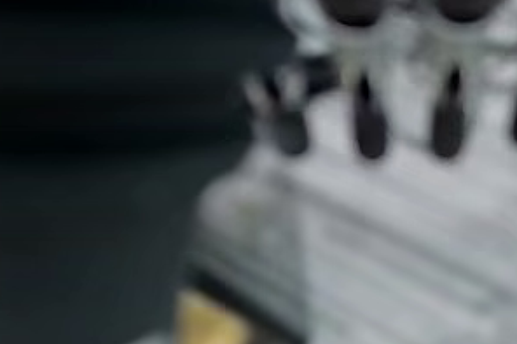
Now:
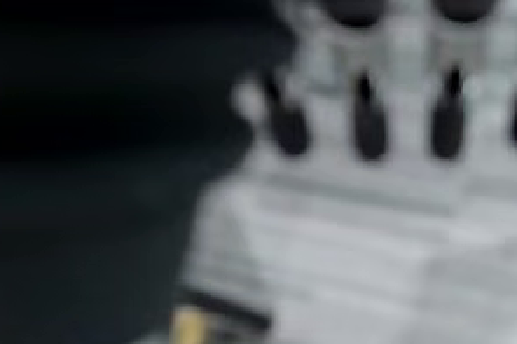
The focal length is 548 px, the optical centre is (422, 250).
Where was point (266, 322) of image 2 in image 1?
[299, 343]
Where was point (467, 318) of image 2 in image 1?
out of view
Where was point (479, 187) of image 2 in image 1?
out of view
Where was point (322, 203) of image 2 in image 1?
[382, 245]
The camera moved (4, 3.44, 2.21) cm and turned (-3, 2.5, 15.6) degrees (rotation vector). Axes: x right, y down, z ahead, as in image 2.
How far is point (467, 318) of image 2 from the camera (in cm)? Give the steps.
Same point in image 1: out of view, so can't triangulate
Estimated depth ≈ 62.6 cm
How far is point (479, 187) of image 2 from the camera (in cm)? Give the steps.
Same point in image 1: out of view, so can't triangulate
Estimated depth ≈ 66.6 cm
